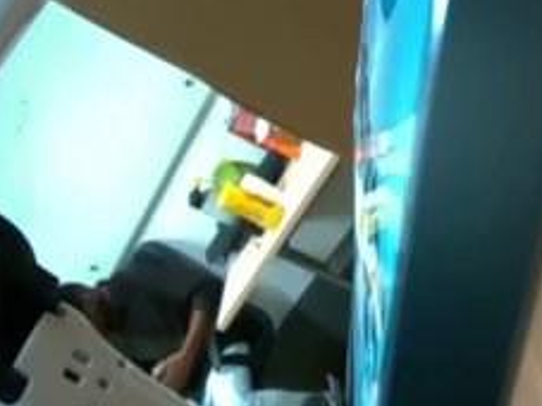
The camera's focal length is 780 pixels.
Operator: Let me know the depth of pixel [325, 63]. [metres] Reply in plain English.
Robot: The distance between the lens and pixel [325, 63] is 0.877 m.
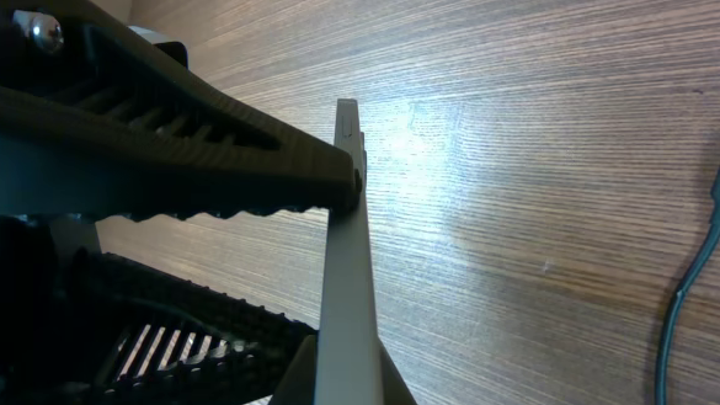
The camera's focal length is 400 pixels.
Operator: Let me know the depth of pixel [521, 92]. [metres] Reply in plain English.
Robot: The distance between the lens and pixel [521, 92] is 0.234 m.
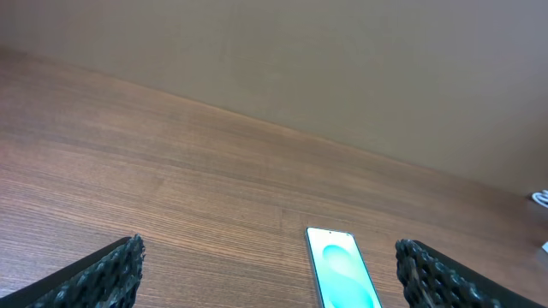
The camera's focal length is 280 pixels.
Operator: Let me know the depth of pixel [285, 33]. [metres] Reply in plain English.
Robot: The distance between the lens and pixel [285, 33] is 0.538 m.
